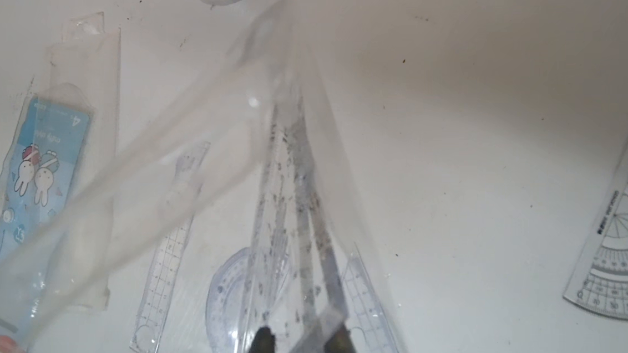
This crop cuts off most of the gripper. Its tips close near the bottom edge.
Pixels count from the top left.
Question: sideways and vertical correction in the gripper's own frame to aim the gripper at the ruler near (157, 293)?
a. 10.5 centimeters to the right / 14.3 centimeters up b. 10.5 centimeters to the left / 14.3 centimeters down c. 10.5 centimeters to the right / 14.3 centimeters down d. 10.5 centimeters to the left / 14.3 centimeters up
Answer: b.

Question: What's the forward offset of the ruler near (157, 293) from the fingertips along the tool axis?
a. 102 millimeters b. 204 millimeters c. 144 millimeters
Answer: c.

